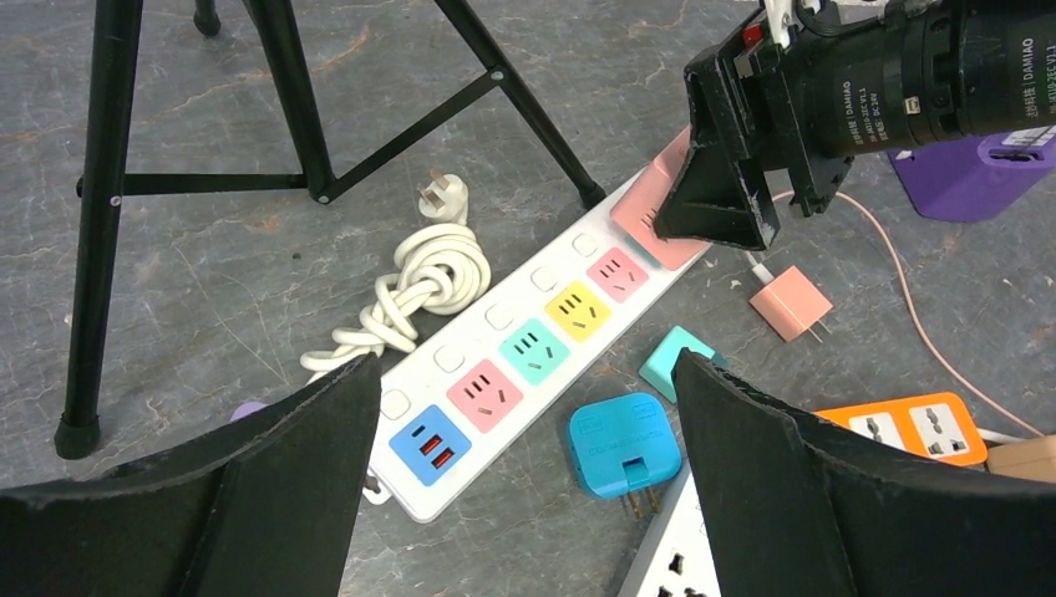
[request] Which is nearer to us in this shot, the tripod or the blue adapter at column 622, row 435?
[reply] tripod
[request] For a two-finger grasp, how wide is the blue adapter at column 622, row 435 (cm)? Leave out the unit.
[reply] 6.7
